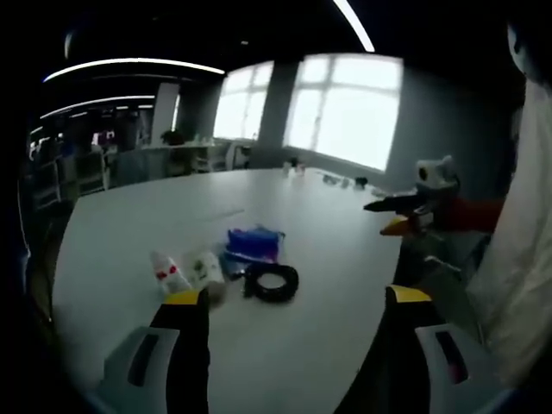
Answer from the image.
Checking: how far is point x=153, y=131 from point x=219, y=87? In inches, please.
They're about 89.1 in apart.
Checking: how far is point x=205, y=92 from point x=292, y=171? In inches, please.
They're about 178.5 in apart.
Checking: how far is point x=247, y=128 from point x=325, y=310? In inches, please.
They're about 148.1 in apart.
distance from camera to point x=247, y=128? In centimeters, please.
Somewhere near 339.6 cm.
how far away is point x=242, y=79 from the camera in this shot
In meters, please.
That's 3.233 m.
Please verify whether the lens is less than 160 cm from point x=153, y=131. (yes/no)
no
